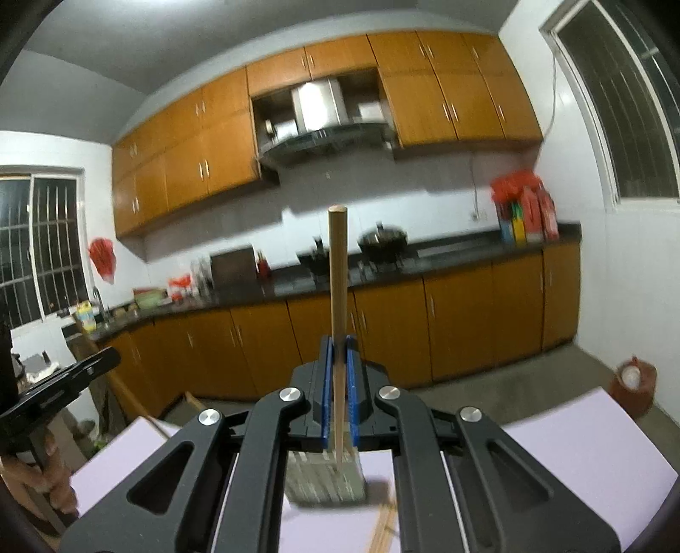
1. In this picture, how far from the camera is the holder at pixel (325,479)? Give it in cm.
28.8 centimeters.
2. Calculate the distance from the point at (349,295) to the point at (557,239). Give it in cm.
143.3 centimeters.
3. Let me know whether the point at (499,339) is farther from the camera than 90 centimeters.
Yes.
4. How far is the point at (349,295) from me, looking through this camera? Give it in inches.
56.9 inches.
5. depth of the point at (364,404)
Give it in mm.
74 millimeters.
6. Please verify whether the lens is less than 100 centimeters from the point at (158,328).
No.
